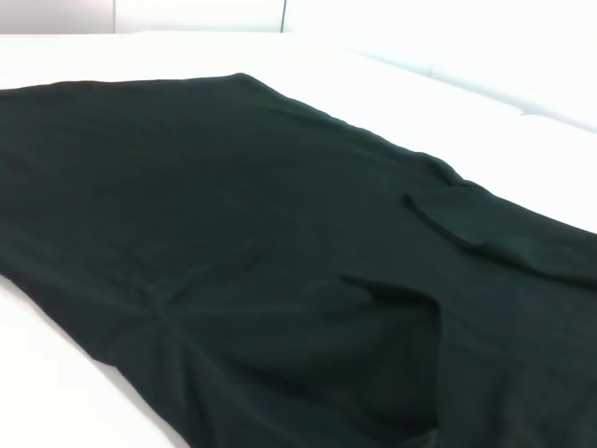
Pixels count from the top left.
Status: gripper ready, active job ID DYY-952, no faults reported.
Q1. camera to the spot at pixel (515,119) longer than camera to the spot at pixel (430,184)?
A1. Yes

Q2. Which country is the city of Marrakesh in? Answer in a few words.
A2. Morocco

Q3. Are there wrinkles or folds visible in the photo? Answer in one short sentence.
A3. Yes, there are wrinkles and folds visible.

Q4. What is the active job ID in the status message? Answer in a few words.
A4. DYY-952

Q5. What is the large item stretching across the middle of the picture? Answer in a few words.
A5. A piece of dark fabric, likely clothing

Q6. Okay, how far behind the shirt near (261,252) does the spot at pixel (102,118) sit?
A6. Close to 18.7 centimetres.

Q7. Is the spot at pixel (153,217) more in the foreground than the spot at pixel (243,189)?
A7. Yes

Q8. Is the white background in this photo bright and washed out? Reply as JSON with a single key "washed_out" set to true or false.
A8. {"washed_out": true}

